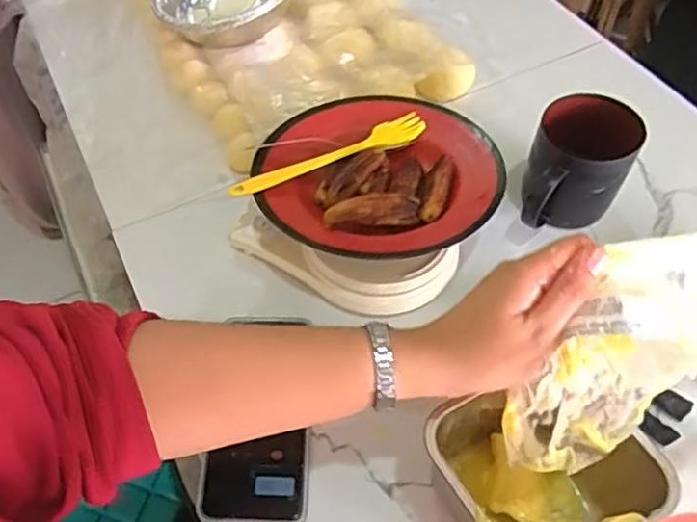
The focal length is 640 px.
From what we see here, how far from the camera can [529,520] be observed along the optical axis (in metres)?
0.439

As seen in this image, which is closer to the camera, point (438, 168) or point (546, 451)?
point (546, 451)

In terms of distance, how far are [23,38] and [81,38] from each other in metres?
0.094

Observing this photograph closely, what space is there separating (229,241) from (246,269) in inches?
1.23

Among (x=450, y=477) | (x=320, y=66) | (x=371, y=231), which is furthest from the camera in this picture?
(x=320, y=66)

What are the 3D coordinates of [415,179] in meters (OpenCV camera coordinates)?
(0.057, -0.071, 0.572)

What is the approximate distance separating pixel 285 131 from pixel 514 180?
0.773ft

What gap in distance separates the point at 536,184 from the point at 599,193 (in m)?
0.054

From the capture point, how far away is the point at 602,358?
341 mm

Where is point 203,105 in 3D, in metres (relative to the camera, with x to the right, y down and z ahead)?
(-0.158, -0.169, 0.691)

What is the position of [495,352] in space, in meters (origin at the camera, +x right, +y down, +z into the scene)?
(0.077, 0.049, 0.353)

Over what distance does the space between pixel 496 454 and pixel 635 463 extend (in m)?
0.092

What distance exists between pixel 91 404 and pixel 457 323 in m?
0.205

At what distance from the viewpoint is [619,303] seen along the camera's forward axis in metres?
0.354

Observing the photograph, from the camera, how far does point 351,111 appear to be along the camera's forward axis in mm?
629

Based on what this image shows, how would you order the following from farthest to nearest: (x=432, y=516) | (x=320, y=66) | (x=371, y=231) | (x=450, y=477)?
1. (x=320, y=66)
2. (x=371, y=231)
3. (x=432, y=516)
4. (x=450, y=477)

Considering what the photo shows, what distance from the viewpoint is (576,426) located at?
38.5 cm

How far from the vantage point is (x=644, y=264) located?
376 millimetres

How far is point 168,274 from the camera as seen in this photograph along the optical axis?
1.952 feet

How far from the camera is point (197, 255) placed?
60.7 cm

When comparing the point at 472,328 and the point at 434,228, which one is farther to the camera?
the point at 434,228

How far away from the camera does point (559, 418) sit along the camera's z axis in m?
0.382
